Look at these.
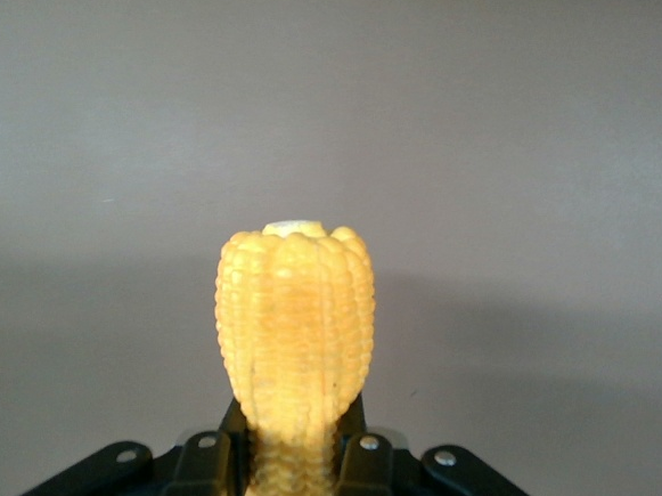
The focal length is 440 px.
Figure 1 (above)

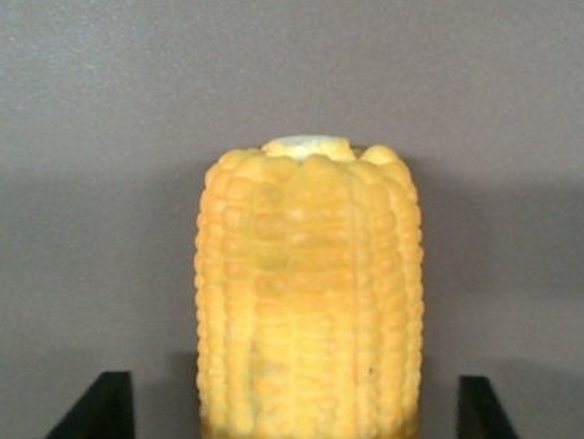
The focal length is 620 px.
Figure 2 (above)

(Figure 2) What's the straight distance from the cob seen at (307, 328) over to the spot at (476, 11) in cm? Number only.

9

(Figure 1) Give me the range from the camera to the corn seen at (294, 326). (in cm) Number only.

12

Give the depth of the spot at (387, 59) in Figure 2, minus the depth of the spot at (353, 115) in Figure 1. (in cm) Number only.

-17

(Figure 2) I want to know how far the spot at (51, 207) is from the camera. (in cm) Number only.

17

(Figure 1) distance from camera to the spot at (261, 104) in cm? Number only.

33

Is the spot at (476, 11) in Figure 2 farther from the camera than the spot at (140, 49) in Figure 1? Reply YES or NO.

NO

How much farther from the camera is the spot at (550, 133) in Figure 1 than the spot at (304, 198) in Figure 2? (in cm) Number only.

20

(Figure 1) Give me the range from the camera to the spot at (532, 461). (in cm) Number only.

33

